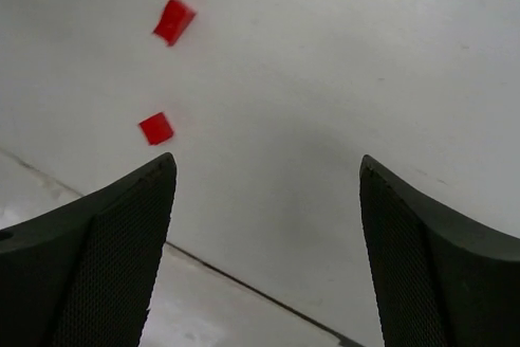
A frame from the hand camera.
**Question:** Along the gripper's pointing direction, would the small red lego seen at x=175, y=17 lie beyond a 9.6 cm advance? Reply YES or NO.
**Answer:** YES.

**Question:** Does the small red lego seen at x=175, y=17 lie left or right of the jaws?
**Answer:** Left.

